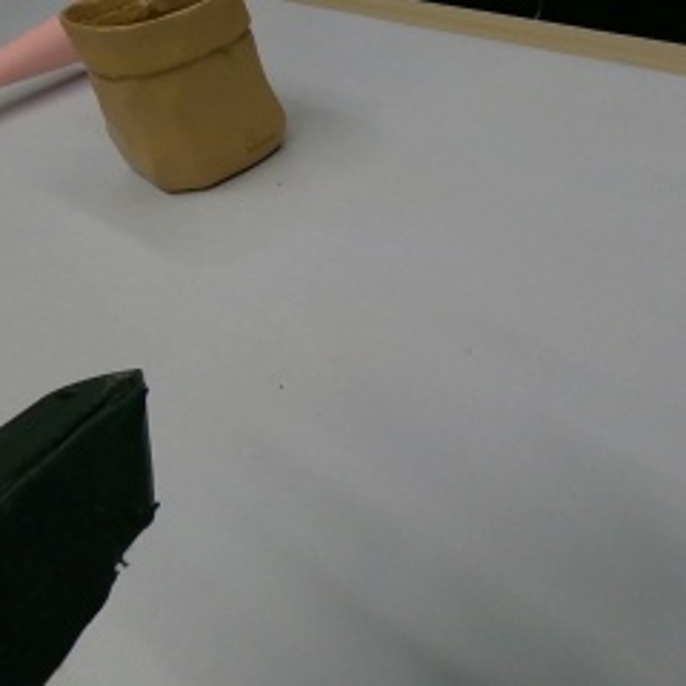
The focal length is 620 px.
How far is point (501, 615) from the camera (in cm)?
15.1
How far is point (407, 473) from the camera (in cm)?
18.2
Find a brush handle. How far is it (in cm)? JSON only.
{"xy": [41, 50], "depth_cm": 37.9}
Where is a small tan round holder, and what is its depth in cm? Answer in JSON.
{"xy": [192, 107], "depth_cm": 27.1}
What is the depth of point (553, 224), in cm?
25.9
